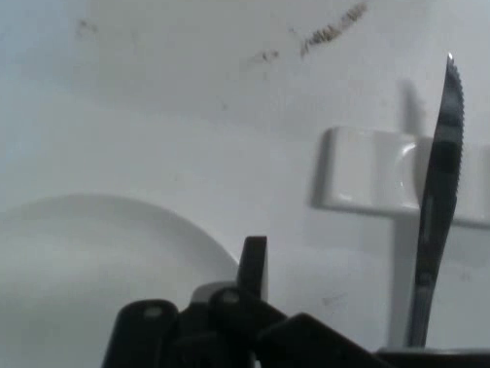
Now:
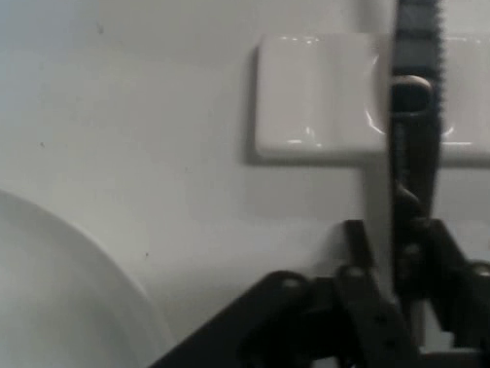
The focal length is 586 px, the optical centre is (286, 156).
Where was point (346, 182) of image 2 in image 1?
[383, 227]
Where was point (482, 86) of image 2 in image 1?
[472, 176]
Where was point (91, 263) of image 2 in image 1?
[216, 265]
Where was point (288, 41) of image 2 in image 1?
[354, 132]
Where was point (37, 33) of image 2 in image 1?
[183, 104]
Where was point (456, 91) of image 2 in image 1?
[456, 177]
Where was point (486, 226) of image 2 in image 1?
[464, 265]
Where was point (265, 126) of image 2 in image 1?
[336, 186]
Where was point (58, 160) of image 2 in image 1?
[189, 192]
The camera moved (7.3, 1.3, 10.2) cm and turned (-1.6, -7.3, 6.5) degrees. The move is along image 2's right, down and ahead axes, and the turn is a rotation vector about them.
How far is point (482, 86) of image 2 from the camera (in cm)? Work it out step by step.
Match in image 1: (472, 176)
Lens distortion: small
With the camera's turn undone = (472, 176) rotated by (1.6, 7.3, -6.5) degrees = (558, 134)
Shift in x = 558 - 482 = 76 px
Pixels from centre = 558 - 286 = 272 px
Depth = (focal length * move right - pixels from centre * move ahead) / shift = (586 * 7.3 - 272 * 10.2) / 76 = (4277.8 - 2774.4) / 76 = 1503.4 / 76 = 19.8 cm
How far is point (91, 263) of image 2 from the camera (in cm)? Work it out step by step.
Match in image 1: (216, 265)
Lens distortion: small
With the camera's turn undone = (216, 265) rotated by (1.6, 7.3, -6.5) degrees = (303, 251)
Shift in x = 303 - 91 = 212 px
Pixels from centre = 303 - 286 = 17 px
Depth = (focal length * move right - pixels from centre * move ahead) / shift = (586 * 7.3 - 17 * 10.2) / 212 = (4277.8 - 173.4) / 212 = 4104.4 / 212 = 19.4 cm
